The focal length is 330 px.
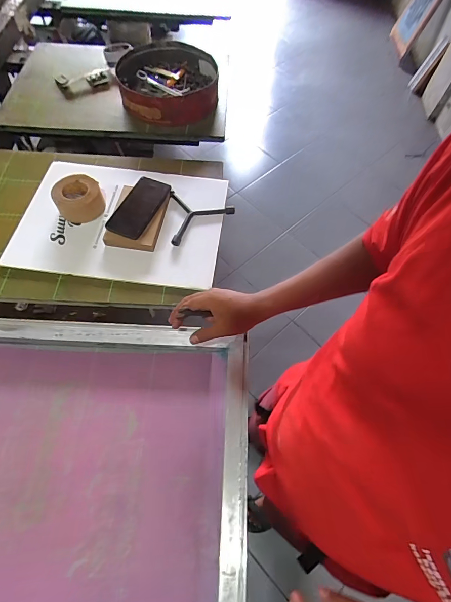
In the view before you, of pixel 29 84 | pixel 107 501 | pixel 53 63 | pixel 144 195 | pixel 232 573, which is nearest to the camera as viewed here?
pixel 232 573

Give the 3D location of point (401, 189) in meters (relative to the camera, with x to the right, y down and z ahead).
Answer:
(1.019, -0.643, 1.928)

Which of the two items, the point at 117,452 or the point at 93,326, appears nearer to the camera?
the point at 117,452

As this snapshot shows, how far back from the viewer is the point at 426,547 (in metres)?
0.240

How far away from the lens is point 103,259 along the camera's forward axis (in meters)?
0.668

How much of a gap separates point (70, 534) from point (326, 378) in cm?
41.4

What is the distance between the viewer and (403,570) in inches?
11.06

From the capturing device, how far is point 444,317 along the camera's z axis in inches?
8.95

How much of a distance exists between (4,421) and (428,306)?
0.602 meters

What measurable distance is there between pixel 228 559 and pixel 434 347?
390 mm

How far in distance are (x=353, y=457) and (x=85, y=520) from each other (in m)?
0.392

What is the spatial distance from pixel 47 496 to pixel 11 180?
664 mm

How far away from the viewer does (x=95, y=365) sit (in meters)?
0.563

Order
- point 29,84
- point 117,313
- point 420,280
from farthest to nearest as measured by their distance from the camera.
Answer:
1. point 29,84
2. point 117,313
3. point 420,280

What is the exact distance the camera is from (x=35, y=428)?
52.7 cm

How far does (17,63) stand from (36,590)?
1.321m

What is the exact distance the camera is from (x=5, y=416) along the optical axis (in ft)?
1.747

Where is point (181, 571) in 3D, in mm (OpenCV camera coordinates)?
(-58, 360, 444)

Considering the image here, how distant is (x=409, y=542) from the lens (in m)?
0.253

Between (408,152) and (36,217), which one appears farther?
(408,152)

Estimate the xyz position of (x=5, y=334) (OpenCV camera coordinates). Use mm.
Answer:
(-371, 56, 570)

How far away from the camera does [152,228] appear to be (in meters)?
0.684

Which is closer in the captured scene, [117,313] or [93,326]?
[93,326]
